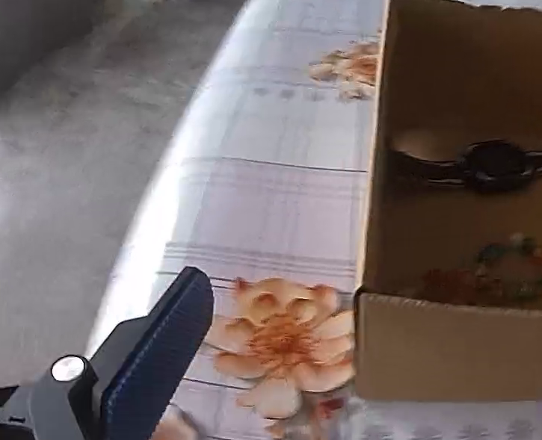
> Ranking the floral table near column 273, row 169 and the open cardboard box near column 468, row 349 by distance from the camera, which comes out farther?
floral table
> What's the depth of the black watch near column 498, row 162 in this frame in m? Number only.
0.279
> What's the distance to the point at column 291, row 180 from the camera position in m? Number only.
0.311
> i need the depth for the point at column 223, row 293
In m, please. Number only.
0.260
> Is the point at column 360, row 106 less than 0.8 m away from where the picture was taken? (Y/N)
Y.
> Which is closer to the camera if you compare the point at column 536, row 69 and the point at column 204, row 147?
point at column 536, row 69
> What's the depth to the point at column 23, row 240 in m? Number only.
0.923
> Tell me how far into the scene the point at column 192, row 258 sits, measured from the camera. In m, please. Number only.
0.277
